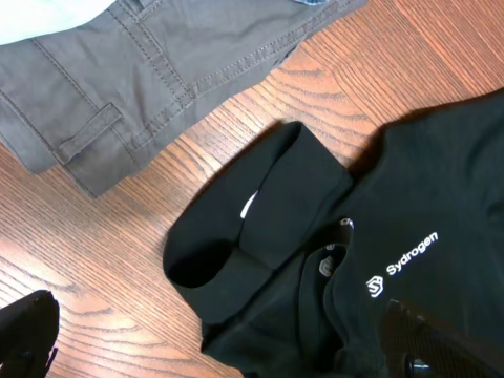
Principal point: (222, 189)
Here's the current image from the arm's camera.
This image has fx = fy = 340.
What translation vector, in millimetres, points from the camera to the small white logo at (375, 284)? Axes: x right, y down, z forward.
153, 94, 339
